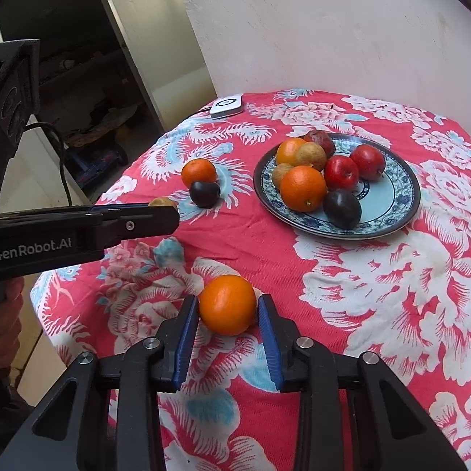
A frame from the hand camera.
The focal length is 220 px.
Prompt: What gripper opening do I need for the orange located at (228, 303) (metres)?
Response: About 0.030m

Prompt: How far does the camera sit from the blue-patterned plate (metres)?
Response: About 0.146m

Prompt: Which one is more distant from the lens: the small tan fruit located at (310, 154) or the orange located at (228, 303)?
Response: The small tan fruit

